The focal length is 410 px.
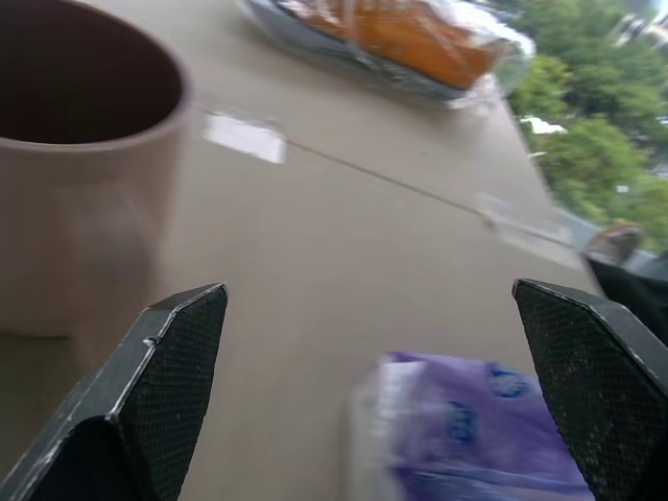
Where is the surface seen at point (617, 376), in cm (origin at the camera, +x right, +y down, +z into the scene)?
(4.7, 2.0, 6.5)

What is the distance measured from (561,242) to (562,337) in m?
0.315

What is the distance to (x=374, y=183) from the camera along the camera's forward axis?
0.302 meters

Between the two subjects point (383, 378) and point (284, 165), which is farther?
point (284, 165)

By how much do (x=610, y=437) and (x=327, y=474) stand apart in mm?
106

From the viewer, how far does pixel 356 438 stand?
15.7cm

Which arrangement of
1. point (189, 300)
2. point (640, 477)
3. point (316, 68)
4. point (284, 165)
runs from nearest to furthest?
point (640, 477) → point (189, 300) → point (284, 165) → point (316, 68)

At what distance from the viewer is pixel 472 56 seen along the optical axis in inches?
17.30

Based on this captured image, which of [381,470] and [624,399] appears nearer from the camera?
[624,399]

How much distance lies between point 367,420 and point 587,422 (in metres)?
0.100

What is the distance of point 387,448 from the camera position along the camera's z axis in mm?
154

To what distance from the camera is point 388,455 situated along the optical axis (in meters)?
0.153

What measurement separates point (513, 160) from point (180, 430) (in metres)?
0.436

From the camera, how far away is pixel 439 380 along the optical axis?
17.2 centimetres

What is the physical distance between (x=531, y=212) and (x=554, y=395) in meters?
0.323

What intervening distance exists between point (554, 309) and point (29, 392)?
155mm

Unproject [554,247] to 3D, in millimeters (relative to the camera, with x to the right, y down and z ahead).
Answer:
(190, -2, 342)

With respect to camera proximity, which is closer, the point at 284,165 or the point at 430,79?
the point at 284,165

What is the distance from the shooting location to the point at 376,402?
166 mm

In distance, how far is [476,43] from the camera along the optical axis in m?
0.431

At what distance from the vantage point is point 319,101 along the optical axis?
1.156 feet

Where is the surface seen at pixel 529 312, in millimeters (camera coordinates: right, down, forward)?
(47, 15, 95)

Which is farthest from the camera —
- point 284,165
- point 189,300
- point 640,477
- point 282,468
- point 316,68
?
point 316,68
